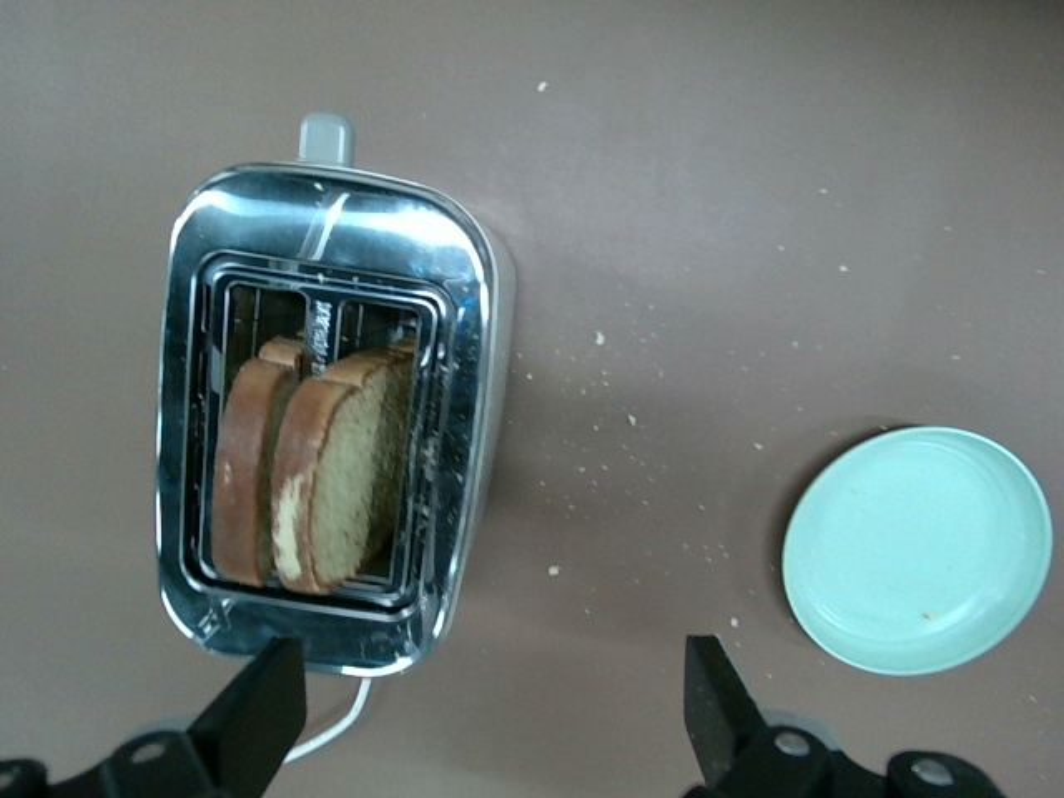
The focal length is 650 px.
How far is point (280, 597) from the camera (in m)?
0.32
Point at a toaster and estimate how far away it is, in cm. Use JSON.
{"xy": [326, 253], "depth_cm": 28.4}
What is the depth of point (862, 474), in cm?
48.3
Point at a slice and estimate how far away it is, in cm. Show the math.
Position in the image: (341, 439)
Endpoints: (325, 593), (350, 356)
Apparent size = sqrt((350 - 325)**2 + (593 - 356)**2) = 238 px
Actual size ~ 10.6 cm
Depth = focal length * actual size / apparent size = 650 * 10.6 / 238 = 28.9 cm
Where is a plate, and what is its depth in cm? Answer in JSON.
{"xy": [918, 547], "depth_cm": 49.5}
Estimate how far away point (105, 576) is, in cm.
51.5
